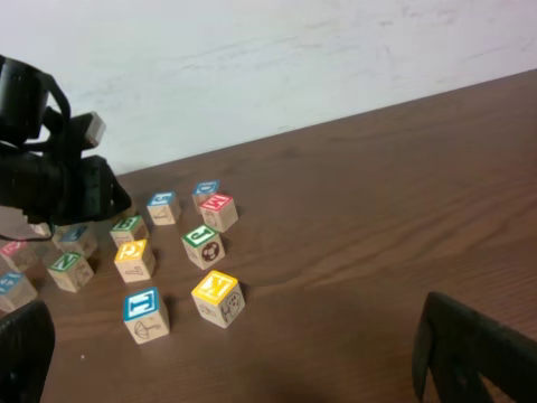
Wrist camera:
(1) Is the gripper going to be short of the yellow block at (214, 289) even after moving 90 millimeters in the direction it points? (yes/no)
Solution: yes
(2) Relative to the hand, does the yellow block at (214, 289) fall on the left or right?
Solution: left
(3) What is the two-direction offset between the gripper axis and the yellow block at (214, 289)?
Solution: 14 millimeters to the left, 120 millimeters down
